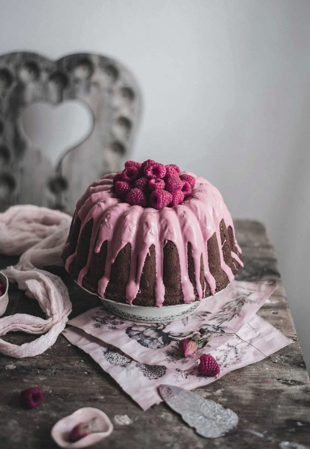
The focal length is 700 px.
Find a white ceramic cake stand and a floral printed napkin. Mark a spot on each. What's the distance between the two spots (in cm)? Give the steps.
White ceramic cake stand: at (149, 310), depth ≈ 86.6 cm
Floral printed napkin: at (161, 342), depth ≈ 85.0 cm
Gap in the image plane ≈ 3.9 cm
Depth gap = 86.6 - 85.0 = 1.6 cm
Total distance = √(gap in the image plane² + depth gap²) = √(3.9² + 1.6²) = 4.2 cm
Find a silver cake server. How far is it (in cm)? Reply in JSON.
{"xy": [199, 411], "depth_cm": 74.7}
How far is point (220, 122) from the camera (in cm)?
127.6
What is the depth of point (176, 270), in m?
0.83
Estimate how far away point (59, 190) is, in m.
1.24
